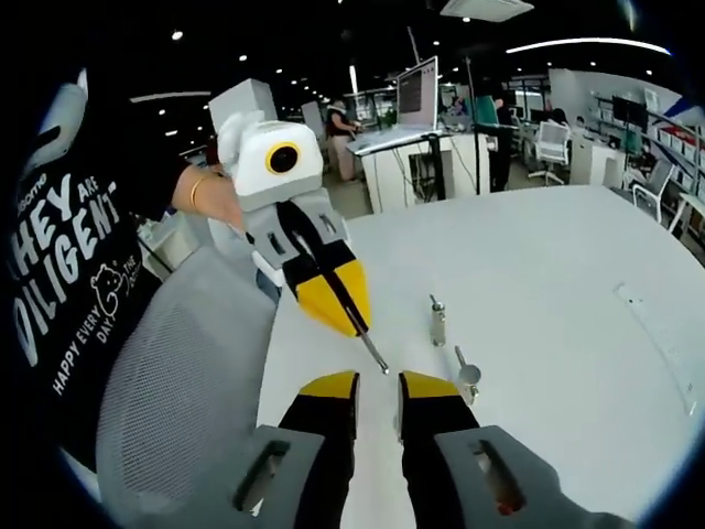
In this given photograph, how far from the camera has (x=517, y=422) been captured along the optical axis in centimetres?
15.7

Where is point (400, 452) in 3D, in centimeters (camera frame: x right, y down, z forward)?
(3.1, 17.3, 16.9)

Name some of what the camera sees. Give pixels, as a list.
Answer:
- cotter pin [372, 351]

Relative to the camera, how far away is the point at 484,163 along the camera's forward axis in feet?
5.87

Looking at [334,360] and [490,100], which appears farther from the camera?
[490,100]

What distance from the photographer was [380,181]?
190.7 cm

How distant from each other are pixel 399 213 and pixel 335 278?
1.457 feet

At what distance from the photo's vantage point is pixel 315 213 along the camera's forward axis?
19.1 cm

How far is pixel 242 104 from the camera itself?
284.2 cm

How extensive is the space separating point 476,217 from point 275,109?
5.31 metres

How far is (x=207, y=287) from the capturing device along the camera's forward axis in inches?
11.39

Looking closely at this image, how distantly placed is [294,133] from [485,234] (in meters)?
0.40

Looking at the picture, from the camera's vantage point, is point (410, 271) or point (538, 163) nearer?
point (410, 271)

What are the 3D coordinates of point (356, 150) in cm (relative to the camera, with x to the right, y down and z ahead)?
(-3.1, -32.4, 57.8)

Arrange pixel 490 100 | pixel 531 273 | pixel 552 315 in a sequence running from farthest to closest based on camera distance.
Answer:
pixel 490 100, pixel 531 273, pixel 552 315

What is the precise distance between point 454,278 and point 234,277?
0.35 m

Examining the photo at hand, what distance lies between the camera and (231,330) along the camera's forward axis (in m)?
0.30

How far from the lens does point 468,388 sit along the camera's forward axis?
0.16 m
